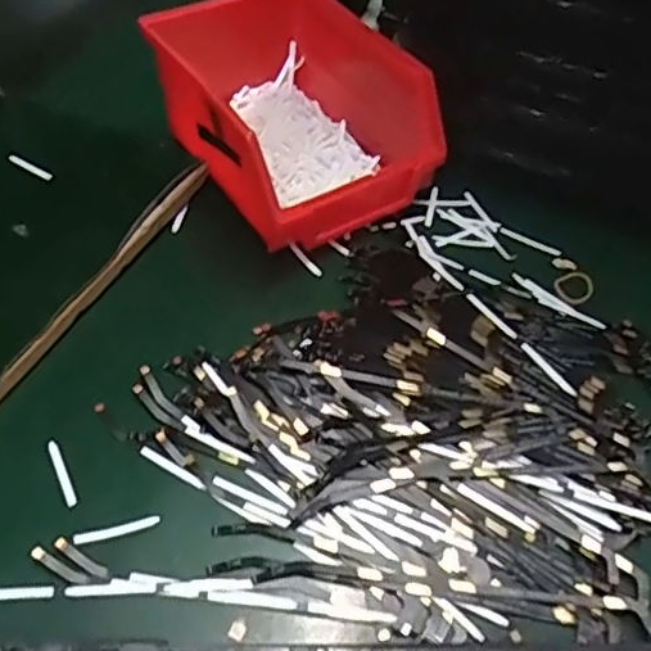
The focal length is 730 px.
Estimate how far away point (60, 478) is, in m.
0.29
